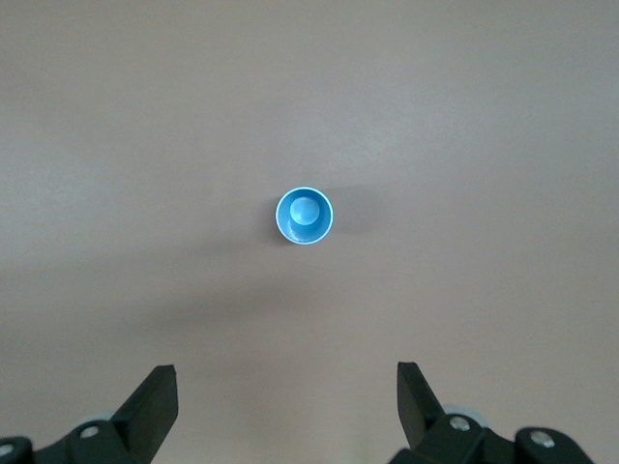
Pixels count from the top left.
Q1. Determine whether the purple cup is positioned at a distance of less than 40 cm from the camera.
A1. I can't tell, because I don't see any purple cup.

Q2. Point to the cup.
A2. (305, 217)

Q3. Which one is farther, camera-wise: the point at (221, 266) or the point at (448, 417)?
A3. the point at (221, 266)

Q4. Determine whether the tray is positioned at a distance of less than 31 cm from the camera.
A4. I don't see any tray in this image.

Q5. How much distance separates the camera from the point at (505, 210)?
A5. around 60.8 cm

